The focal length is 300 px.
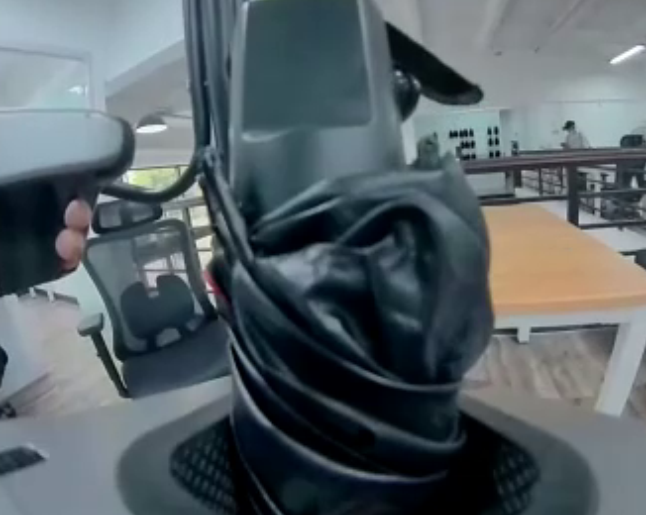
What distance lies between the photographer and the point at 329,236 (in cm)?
6.7

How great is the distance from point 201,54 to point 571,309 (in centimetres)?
67.2

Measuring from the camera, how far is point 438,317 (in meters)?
0.061

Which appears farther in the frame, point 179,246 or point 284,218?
point 179,246

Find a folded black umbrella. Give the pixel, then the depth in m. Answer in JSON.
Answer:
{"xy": [347, 361], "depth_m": 0.062}

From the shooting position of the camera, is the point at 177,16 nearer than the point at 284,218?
No

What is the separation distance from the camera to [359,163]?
73 mm

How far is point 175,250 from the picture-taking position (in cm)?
158.8

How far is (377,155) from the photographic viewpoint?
2.90 inches

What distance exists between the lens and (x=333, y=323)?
0.062 m

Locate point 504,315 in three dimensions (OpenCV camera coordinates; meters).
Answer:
(0.351, 0.121, 0.521)

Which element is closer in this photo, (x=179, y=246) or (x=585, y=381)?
(x=585, y=381)

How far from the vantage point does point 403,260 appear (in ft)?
0.204

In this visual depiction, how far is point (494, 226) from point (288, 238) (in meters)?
1.133

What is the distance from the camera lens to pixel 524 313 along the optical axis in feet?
1.646

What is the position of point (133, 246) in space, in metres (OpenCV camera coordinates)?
(-0.989, -0.041, 1.445)

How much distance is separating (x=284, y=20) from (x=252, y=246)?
67 mm

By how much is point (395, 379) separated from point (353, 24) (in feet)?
0.308
